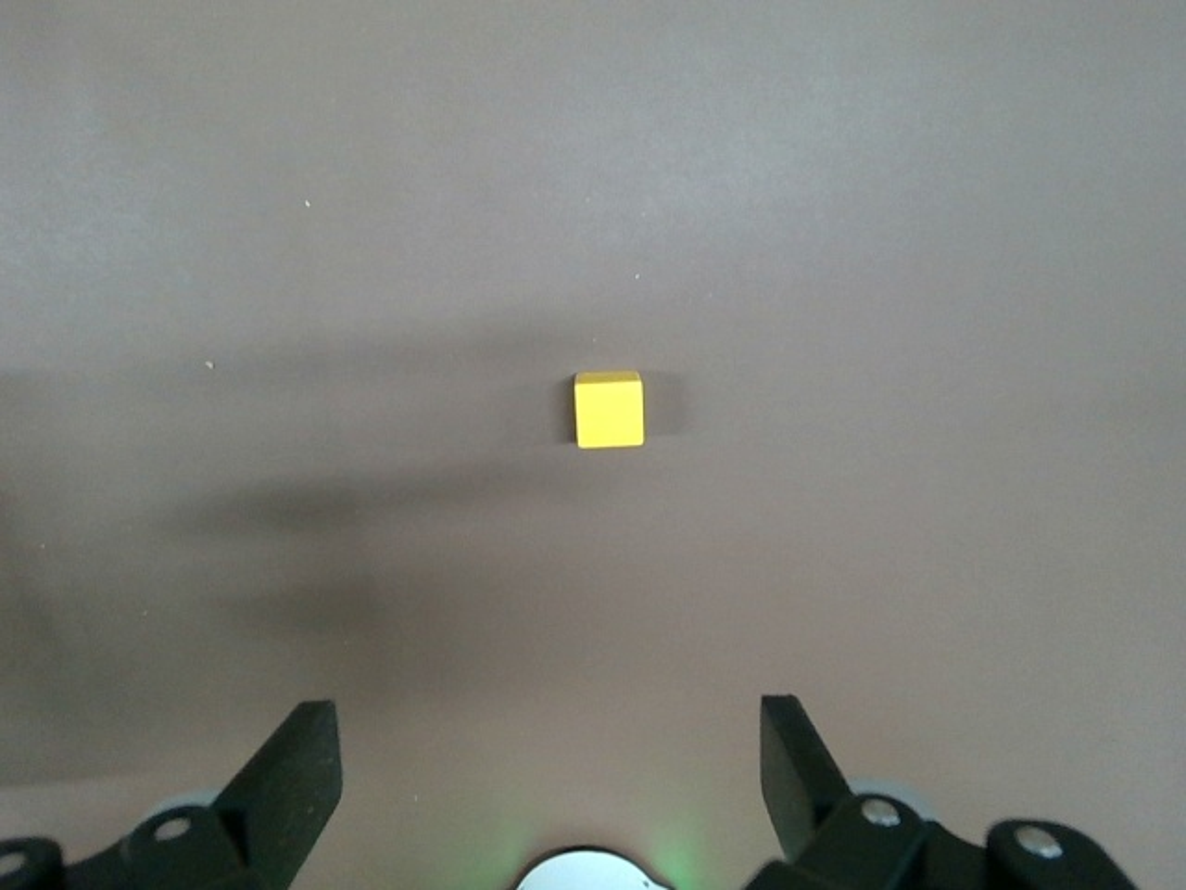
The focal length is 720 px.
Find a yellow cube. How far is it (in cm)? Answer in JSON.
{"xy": [612, 421], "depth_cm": 54.1}
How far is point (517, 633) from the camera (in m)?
0.643
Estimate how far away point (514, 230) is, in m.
0.545
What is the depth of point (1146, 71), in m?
0.512
